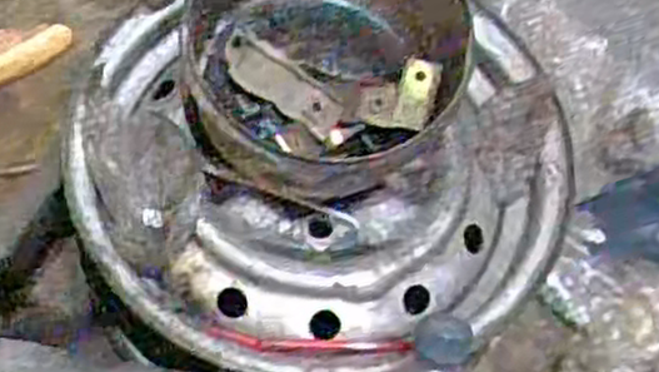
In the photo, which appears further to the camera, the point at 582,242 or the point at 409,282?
the point at 582,242

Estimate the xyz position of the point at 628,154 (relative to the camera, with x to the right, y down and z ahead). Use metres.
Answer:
(0.242, -0.024, 0.842)

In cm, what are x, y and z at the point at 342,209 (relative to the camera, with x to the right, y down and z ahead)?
(0.8, 1.7, 68.8)

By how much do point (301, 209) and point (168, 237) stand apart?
0.319 ft

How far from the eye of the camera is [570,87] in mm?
834

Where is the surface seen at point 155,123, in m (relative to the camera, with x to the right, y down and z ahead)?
(-0.126, -0.046, 0.698)

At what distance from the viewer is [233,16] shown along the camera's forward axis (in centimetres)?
70.4

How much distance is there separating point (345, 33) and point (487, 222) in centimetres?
16.7

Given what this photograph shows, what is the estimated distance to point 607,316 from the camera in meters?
0.804

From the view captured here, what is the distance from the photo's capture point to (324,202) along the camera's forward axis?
0.686 m

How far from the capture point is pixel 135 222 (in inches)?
25.60

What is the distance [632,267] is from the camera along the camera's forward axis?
2.674 ft

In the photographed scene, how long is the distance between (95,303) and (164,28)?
216mm

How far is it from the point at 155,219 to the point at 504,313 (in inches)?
9.60

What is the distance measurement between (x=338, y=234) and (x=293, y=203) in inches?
1.51

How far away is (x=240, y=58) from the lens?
2.276 feet

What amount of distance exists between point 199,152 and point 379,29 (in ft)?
0.502

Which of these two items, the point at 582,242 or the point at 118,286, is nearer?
the point at 118,286

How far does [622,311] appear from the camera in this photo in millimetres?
804

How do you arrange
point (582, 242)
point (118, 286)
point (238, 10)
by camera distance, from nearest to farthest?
1. point (118, 286)
2. point (238, 10)
3. point (582, 242)

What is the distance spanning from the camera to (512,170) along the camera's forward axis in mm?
726

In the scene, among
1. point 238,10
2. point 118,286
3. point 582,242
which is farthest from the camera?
point 582,242

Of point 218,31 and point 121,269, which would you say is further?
point 218,31
